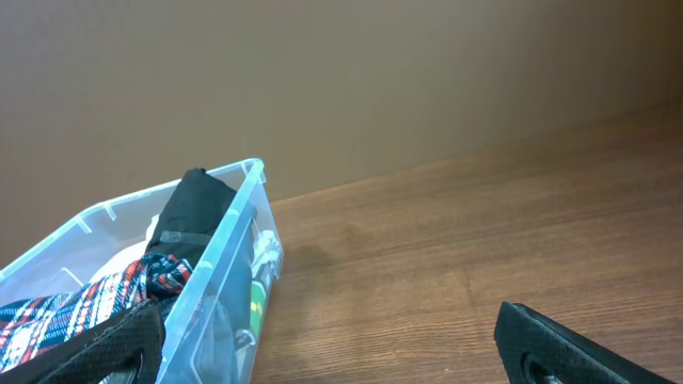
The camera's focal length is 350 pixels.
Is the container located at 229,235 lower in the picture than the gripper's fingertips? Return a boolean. False.
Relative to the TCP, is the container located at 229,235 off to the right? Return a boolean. False
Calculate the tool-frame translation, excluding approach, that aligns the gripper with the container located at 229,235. Move 9.5 cm left and 8.8 cm down.
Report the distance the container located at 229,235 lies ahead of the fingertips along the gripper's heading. The container located at 229,235: 18.4 cm.
